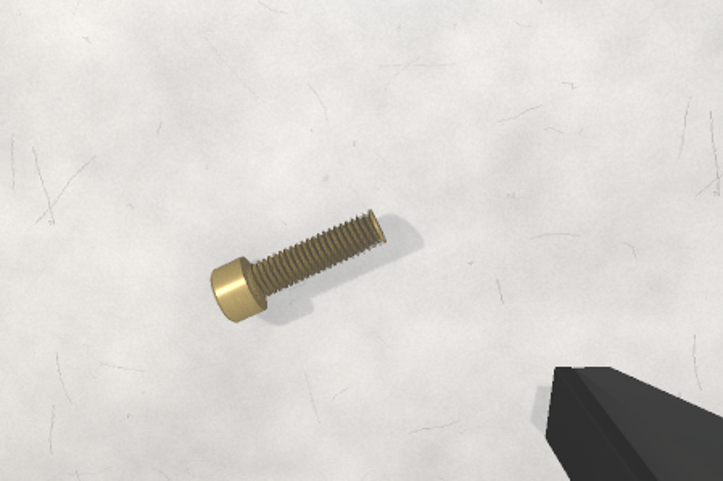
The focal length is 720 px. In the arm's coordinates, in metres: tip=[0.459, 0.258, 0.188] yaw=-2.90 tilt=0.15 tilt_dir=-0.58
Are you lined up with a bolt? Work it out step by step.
Bolt: at (258, 280)
Where the gripper would land: (264, 189)
Gap right in the image ≈ -0.001 m
Gap up in the image ≈ -0.026 m
Image right, in the arm's axes = (cos(yaw), sin(yaw)) = (cos(-2.90), sin(-2.90)) = (-0.971, -0.239)
Image up, in the arm's axes = (-sin(yaw), cos(yaw)) = (0.239, -0.971)
Move = gap right × image right + gap up × image up = -0.001 × (-0.971, -0.239) + (-0.026) × (0.239, -0.971) = (-0.005, 0.025) m
Goal = tip + move = (0.459, 0.258) + (-0.005, 0.025) = (0.454, 0.283) m
Length of the move = √((-0.005)² + 0.025²) = 0.025 m
Lined up (within 0.02 m)? 0.025 ≥ 0.02, so no
